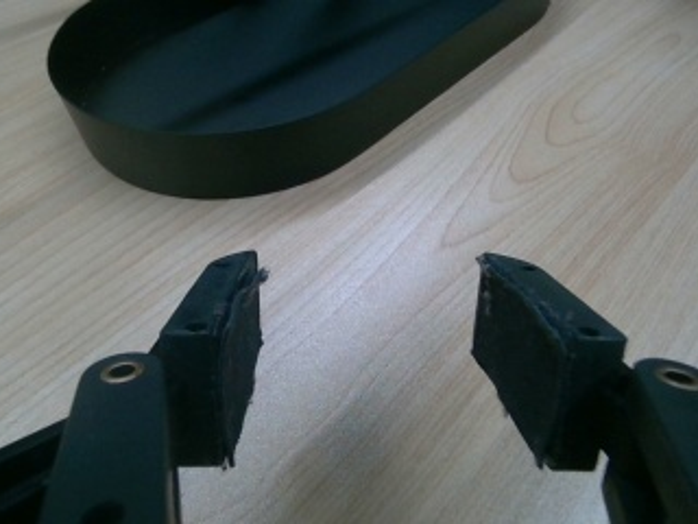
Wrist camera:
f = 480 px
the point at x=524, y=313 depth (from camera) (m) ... 0.082
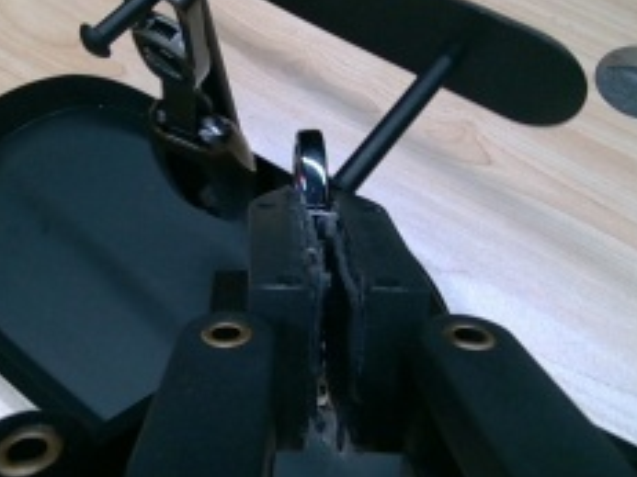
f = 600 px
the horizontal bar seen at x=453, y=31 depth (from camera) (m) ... 0.118
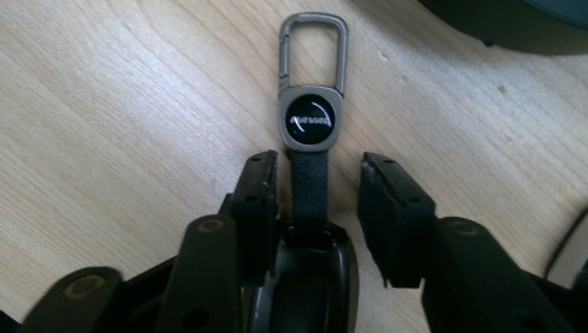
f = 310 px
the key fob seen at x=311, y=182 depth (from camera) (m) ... 0.089
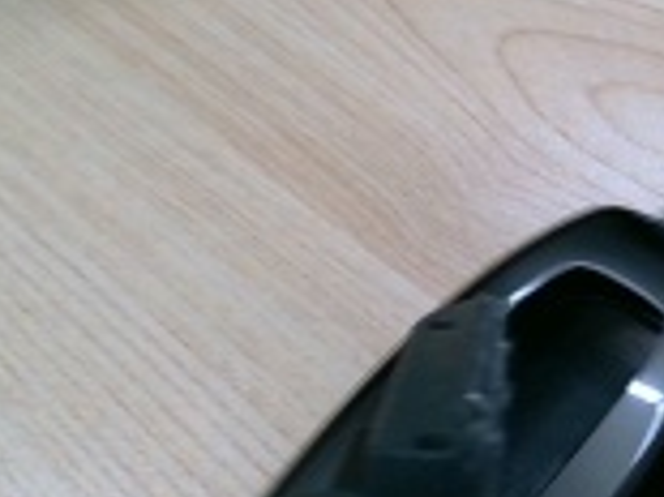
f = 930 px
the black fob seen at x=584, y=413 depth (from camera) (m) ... 0.090
